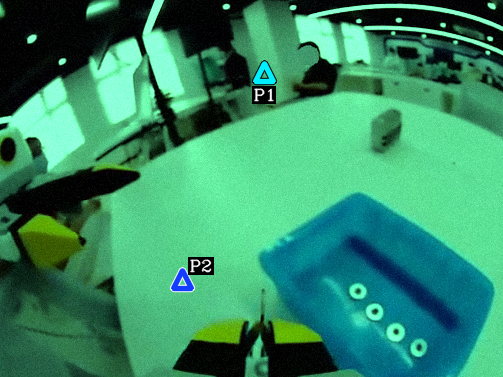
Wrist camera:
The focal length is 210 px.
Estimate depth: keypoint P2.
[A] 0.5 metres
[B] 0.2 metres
B
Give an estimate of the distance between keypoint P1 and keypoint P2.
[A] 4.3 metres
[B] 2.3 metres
A
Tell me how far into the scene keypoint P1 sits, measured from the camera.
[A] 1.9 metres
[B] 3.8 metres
B
